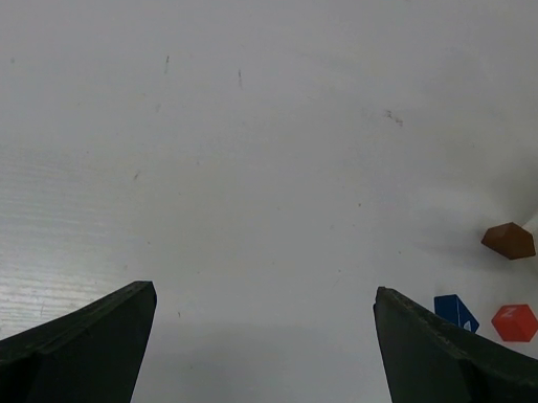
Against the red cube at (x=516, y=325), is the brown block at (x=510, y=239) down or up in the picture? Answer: up
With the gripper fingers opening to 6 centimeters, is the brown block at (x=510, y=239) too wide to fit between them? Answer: no
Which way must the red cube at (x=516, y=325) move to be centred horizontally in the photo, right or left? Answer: left
